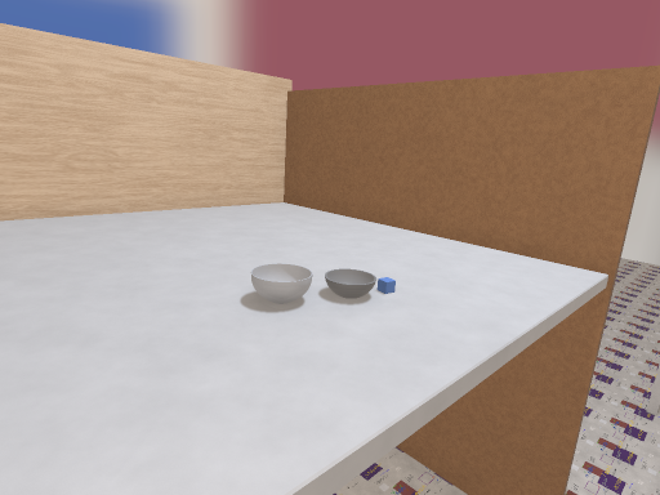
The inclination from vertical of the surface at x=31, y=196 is 0°.
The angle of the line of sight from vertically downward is 76°.
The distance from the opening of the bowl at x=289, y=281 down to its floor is 3.7 cm.
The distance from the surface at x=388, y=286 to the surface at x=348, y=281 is 6.5 cm.
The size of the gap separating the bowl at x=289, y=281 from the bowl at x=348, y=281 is 2.6 cm.
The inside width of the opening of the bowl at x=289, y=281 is 8.5 cm.
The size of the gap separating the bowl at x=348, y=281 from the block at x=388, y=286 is 1.6 cm.
